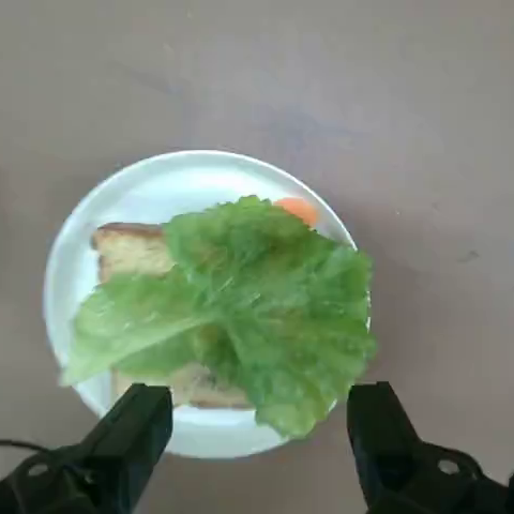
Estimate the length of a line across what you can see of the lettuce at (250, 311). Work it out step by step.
Real span: about 14.5 cm
Edges: (112, 278), (374, 342)
Span in pixels = sqrt((374 - 112)^2 + (342 - 278)^2) = 270 px
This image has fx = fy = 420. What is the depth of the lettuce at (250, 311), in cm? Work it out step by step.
Depth = focal length * real span / span in pixels = 420 * 14.5 / 270 = 22.6 cm
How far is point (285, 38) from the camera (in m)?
0.222
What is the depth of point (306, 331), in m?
0.212
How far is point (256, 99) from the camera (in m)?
0.229
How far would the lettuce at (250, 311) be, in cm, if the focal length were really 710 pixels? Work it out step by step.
Depth = focal length * real span / span in pixels = 710 * 14.5 / 270 = 38.1 cm
